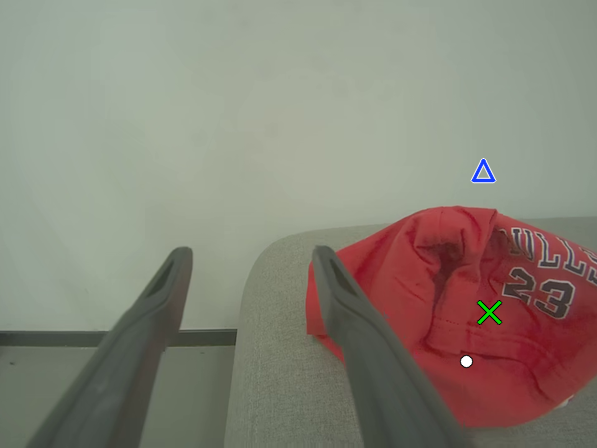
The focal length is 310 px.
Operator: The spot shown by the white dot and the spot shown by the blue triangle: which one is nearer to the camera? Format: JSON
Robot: {"value": "spot shown by the white dot"}
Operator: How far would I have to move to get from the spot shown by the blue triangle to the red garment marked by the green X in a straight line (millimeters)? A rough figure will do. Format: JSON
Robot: {"value_mm": 364}
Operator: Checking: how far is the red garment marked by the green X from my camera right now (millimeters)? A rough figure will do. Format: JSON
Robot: {"value_mm": 209}
